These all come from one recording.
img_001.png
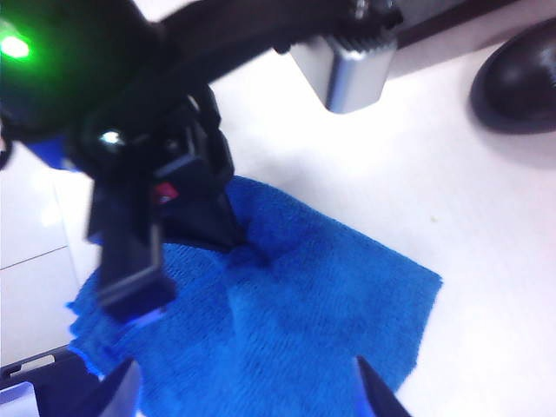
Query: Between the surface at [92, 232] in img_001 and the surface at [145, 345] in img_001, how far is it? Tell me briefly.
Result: My estimate is 0.118 metres.
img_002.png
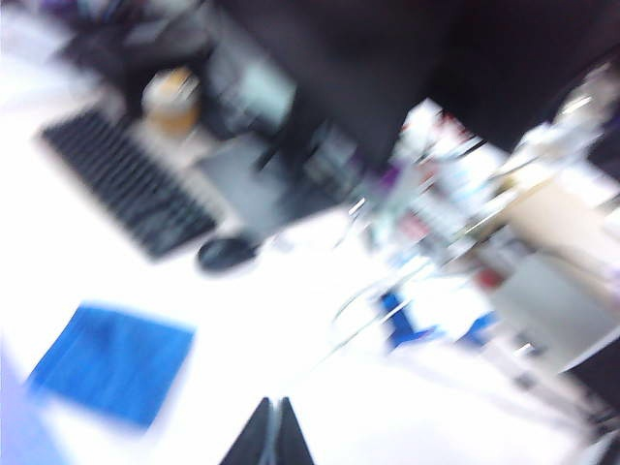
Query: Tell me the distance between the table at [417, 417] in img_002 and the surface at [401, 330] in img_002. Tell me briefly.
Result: ~0.121 metres
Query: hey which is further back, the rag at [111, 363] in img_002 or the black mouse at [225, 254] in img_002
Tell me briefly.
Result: The farther one is the black mouse.
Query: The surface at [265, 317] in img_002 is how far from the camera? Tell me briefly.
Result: Roughly 0.662 metres from the viewpoint.
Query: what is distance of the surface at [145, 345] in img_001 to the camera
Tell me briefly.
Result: 0.200 metres from the camera.
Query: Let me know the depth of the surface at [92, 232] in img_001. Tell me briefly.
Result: The depth is 0.102 metres.
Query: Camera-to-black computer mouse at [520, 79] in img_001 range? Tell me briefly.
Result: Estimated at 0.210 metres.
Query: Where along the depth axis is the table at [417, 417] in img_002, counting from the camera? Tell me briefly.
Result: It's 0.605 metres away.
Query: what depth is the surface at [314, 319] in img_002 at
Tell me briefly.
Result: It's roughly 0.676 metres from the lens.
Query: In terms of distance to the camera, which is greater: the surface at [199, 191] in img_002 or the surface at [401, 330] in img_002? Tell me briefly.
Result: The surface at [199, 191] in img_002.
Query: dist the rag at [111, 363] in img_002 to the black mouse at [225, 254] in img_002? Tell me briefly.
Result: I get 0.217 metres.
